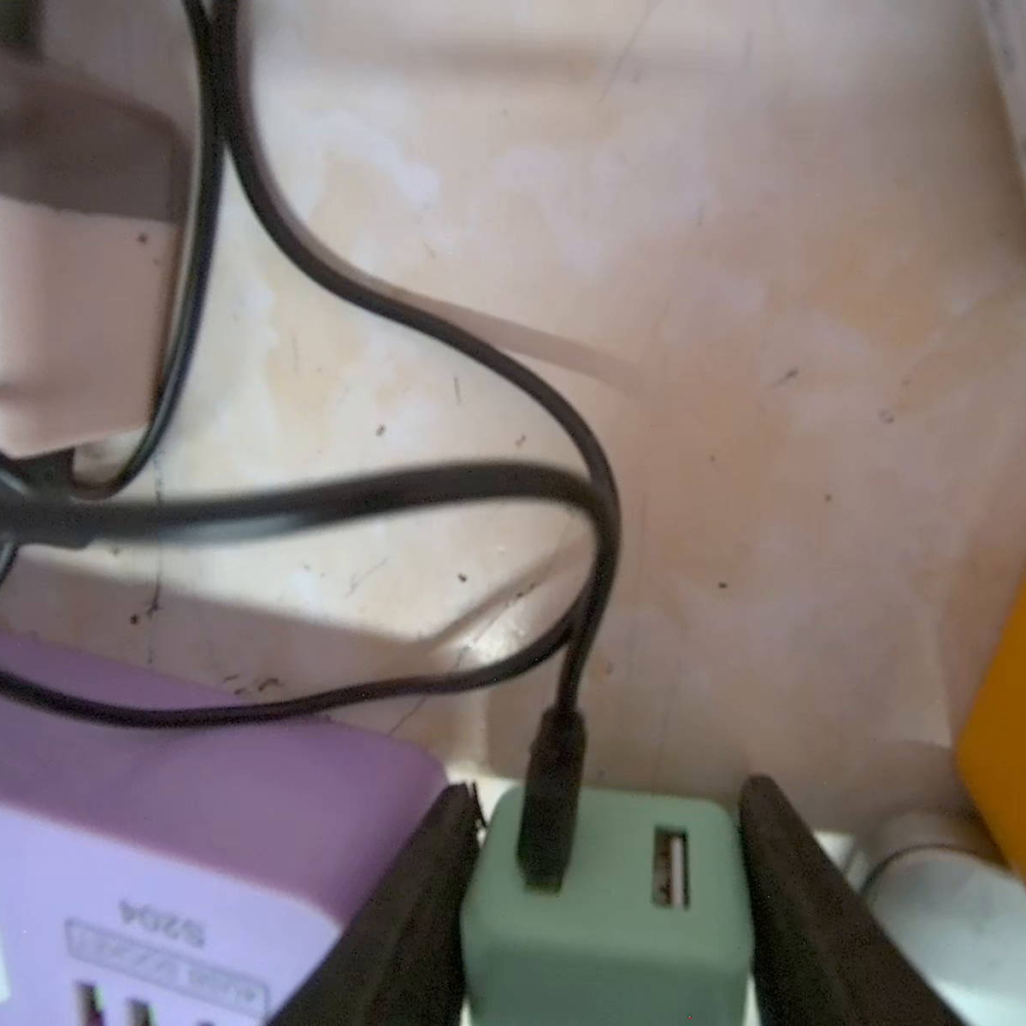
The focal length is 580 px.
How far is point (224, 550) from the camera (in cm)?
10.4
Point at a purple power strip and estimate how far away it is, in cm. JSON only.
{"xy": [28, 867], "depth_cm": 8.7}
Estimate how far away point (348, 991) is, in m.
0.062
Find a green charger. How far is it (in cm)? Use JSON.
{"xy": [627, 949], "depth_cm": 7.2}
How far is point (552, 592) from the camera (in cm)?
9.6
